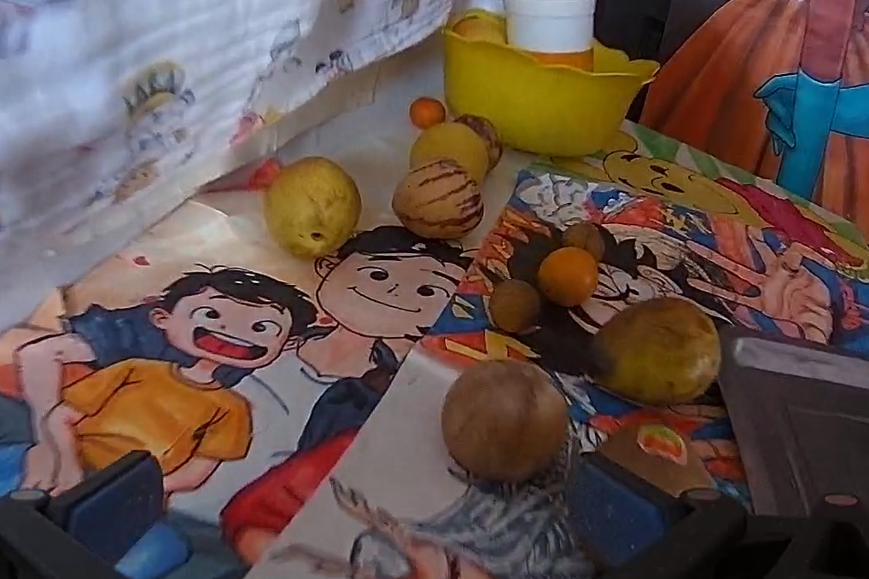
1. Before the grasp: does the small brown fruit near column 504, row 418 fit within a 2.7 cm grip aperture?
No.
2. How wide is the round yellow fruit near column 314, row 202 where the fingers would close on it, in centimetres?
Probably around 5.3 cm.
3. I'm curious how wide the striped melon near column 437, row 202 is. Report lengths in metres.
0.049 m
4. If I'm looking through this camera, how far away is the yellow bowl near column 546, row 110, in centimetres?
49.9 cm.
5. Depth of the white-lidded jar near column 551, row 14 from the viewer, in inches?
Looks like 18.9 in.
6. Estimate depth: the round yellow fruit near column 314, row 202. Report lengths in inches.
I'd say 13.0 in.
